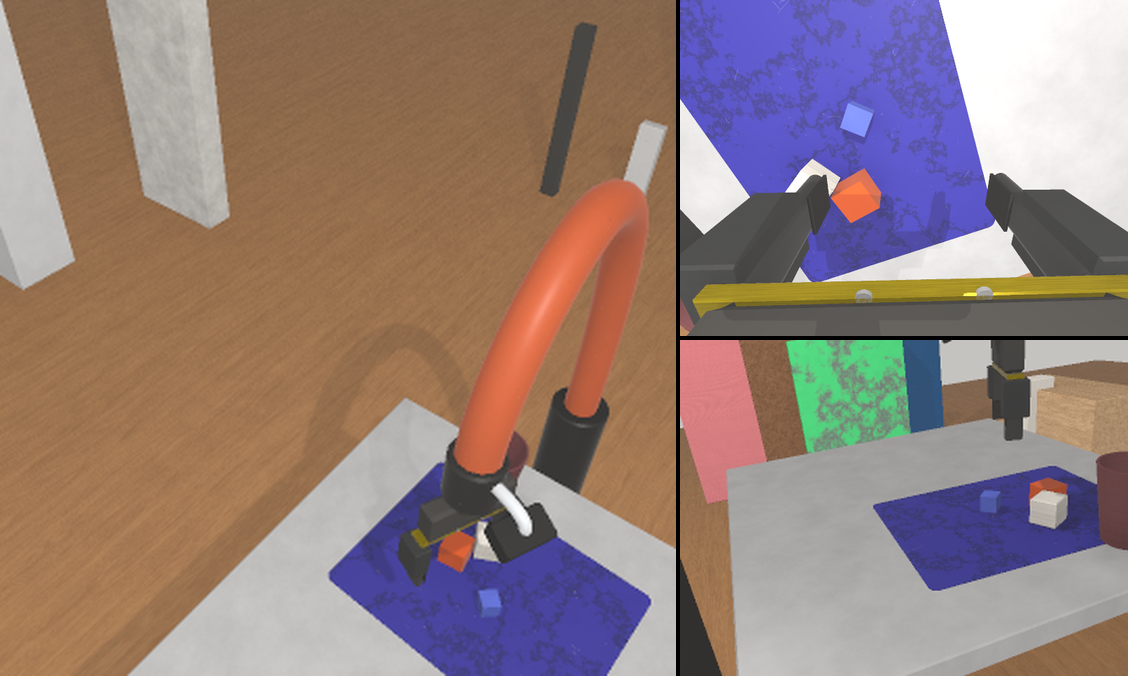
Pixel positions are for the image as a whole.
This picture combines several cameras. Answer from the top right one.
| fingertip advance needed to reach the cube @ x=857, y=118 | 8.4 centimetres |
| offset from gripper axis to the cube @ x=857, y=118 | 4.4 centimetres left, 3.2 centimetres up |
